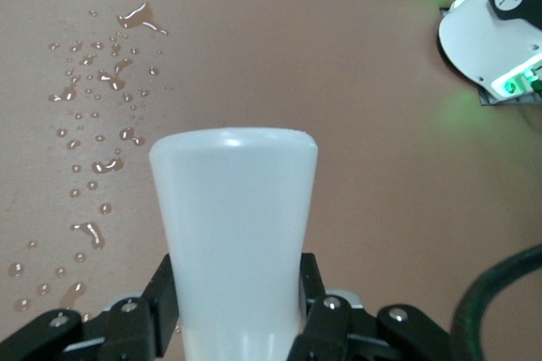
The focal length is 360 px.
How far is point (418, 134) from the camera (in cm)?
48.1
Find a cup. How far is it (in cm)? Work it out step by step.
Position in the image: (233, 187)
Edge pixels: (168, 244), (302, 244)
Span in pixels = 302 - 168 = 134 px
Physical span ≈ 5.2 cm
Distance = focal length · physical span / span in pixels = 360 · 5.2 / 134 = 14.0 cm
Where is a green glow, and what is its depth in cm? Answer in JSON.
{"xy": [498, 84], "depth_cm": 52.4}
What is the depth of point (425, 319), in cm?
10.6
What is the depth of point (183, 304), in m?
0.14
